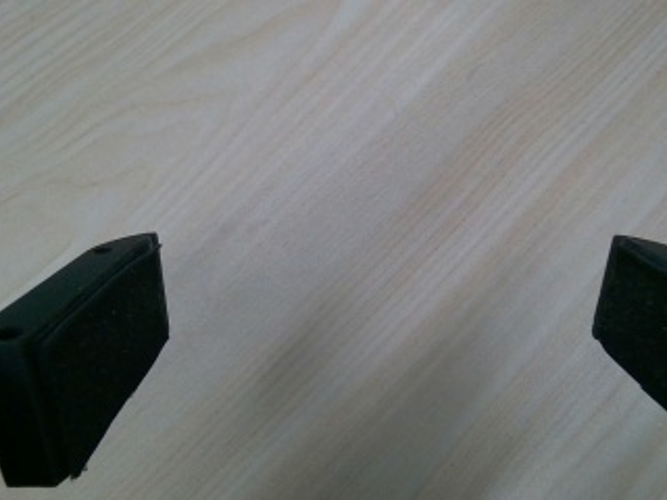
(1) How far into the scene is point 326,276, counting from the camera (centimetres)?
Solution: 13.9 centimetres
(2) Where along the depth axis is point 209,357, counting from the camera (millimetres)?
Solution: 135 millimetres
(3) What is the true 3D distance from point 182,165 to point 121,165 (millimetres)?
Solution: 21 millimetres
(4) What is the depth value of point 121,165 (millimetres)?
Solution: 154 millimetres
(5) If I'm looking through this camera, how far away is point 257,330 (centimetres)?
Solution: 13.6 centimetres
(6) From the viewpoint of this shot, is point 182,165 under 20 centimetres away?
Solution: yep
